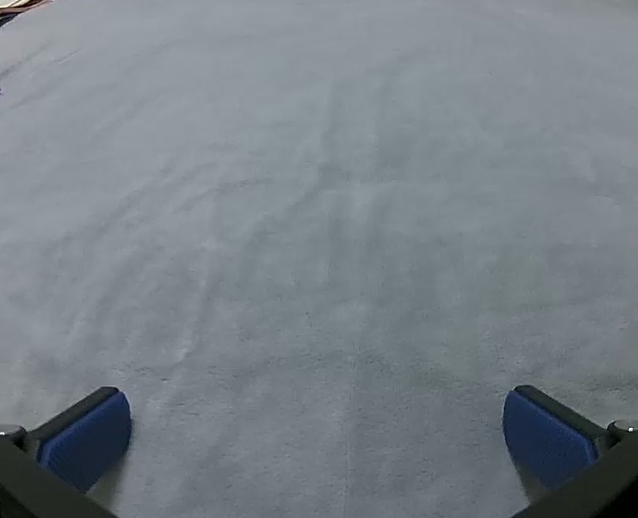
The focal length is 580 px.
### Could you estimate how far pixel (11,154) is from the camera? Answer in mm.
Pixel (11,154) lies at roughly 300 mm from the camera.

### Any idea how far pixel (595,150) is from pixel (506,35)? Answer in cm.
The straight-line distance between pixel (595,150) and pixel (506,35) is 24 cm.

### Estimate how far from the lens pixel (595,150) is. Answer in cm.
The range from the camera to pixel (595,150) is 27 cm.

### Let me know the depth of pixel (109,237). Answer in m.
Measured from the camera, pixel (109,237) is 0.22 m away.

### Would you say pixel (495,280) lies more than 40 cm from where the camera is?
no

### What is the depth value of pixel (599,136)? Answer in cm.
Pixel (599,136) lies at roughly 28 cm from the camera.

